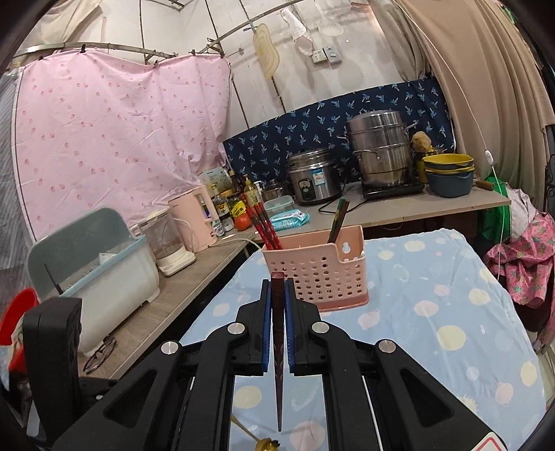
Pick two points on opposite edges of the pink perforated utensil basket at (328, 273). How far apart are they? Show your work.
True span: about 16.0 cm
Edges: (311, 232), (323, 311)
Span in the image = sqrt((323 - 311)^2 + (311 - 232)^2) = 80 px
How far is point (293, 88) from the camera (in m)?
1.162
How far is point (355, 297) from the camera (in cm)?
38.5
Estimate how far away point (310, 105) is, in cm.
108.1
